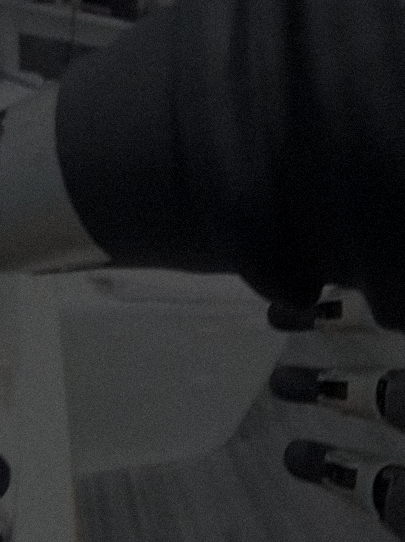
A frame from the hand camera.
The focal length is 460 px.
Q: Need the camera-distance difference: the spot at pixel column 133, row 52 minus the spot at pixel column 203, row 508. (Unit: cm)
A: Depth difference is -73.5 cm.
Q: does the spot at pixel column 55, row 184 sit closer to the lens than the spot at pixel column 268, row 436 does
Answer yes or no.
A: yes
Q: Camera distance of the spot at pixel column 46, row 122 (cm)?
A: Somewhere near 6.6 cm.
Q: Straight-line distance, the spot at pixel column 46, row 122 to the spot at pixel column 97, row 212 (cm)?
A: About 1.4 cm, straight-line.
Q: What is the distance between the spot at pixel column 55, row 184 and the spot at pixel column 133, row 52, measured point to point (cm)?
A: They're about 2.0 cm apart.
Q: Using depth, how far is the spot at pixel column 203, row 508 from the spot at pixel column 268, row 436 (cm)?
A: Approximately 24.7 cm.
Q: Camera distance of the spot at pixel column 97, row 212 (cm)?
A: 6.6 cm from the camera.
